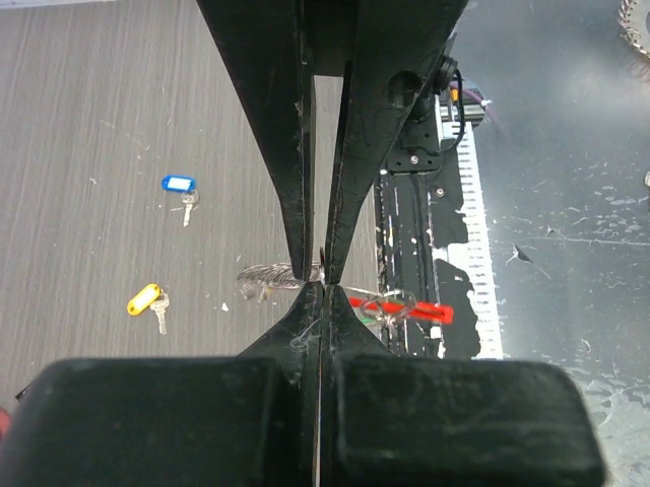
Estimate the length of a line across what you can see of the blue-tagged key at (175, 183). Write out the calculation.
Real size ≈ 4.9 cm
Edges: (161, 182), (195, 185)
Apparent size = sqrt((195 - 161)^2 + (185 - 182)^2) = 34 px
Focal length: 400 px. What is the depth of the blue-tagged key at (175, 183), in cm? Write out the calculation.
Distance = focal length * real size / apparent size = 400 * 4.9 / 34 = 57.6 cm
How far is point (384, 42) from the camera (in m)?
0.08
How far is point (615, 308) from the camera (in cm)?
45.2
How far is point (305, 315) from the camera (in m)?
0.11
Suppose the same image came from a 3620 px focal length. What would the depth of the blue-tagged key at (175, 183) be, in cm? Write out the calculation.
Distance = focal length * real size / apparent size = 3620 * 4.9 / 34 = 521.7 cm
